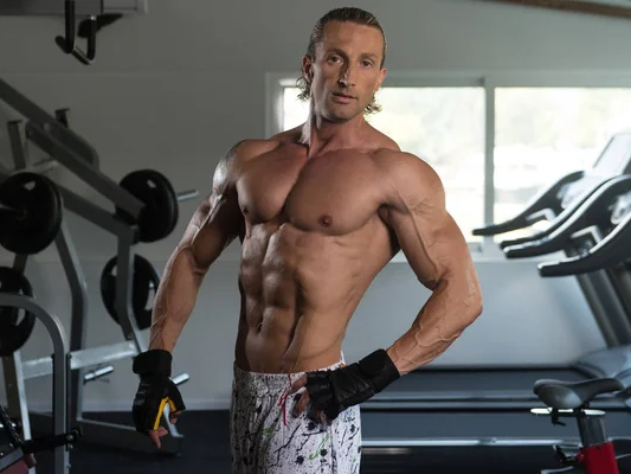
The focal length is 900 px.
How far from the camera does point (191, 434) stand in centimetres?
472

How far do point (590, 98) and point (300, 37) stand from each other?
5.90ft

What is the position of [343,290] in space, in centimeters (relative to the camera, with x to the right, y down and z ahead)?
(6, 11, 181)

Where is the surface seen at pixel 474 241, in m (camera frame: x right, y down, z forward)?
(0.99, 0.03, 5.66)

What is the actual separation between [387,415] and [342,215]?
267cm

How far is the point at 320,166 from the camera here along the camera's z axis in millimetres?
1841

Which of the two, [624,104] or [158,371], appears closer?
[158,371]

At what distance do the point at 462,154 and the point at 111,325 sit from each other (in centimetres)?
232

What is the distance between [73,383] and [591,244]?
2824 millimetres

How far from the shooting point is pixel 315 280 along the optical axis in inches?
70.2

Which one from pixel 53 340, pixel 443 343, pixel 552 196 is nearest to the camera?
pixel 443 343

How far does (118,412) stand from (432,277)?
12.4 feet

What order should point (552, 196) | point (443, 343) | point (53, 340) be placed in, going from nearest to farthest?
1. point (443, 343)
2. point (53, 340)
3. point (552, 196)

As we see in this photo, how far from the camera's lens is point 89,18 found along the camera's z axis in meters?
3.52

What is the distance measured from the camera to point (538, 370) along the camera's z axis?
5.34m

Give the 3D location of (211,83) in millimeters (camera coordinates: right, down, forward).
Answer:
(-599, -882, 5200)

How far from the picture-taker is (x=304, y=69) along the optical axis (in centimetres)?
188

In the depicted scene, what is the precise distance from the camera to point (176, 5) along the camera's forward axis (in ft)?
17.0

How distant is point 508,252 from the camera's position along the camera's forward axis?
4226mm

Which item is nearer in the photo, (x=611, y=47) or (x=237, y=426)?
(x=237, y=426)

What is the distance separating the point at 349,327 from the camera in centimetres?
535

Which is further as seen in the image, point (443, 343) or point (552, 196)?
point (552, 196)

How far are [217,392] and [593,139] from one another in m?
2.72
